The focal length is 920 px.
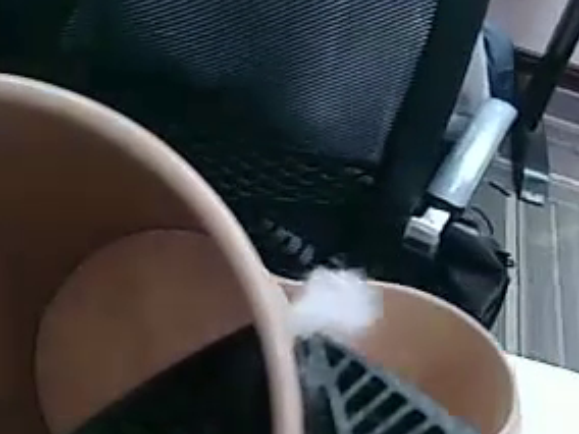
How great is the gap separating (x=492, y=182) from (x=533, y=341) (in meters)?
0.454

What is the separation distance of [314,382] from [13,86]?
0.055 m

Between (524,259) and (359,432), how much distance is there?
170.3cm

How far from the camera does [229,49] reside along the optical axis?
72.8 centimetres

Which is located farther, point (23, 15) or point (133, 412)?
point (23, 15)

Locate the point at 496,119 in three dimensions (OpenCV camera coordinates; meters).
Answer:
(0.221, -0.104, 0.970)

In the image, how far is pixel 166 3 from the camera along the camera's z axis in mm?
720

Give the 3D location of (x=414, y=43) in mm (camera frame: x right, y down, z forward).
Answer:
(85, -118, 621)

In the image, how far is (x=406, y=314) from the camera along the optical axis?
0.994 feet

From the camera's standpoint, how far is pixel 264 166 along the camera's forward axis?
0.806 meters

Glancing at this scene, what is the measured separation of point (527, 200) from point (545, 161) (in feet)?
0.549

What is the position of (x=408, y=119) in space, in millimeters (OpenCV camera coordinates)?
(89, -73, 681)

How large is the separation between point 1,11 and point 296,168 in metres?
0.304

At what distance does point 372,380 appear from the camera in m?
0.117

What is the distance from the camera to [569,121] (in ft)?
7.184

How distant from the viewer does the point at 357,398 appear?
0.374ft

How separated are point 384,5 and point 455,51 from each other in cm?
5.7

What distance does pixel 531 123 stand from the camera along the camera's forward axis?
2057 millimetres

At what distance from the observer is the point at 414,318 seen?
30.3cm
